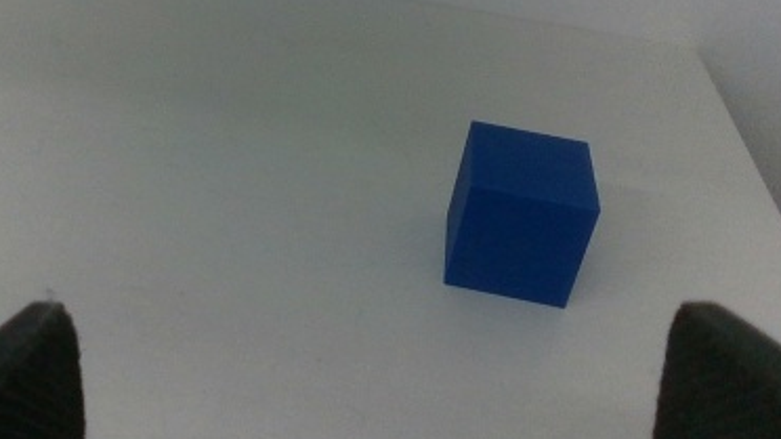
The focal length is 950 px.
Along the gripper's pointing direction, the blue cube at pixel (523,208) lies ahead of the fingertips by 22.5 cm.
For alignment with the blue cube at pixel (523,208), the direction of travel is right.
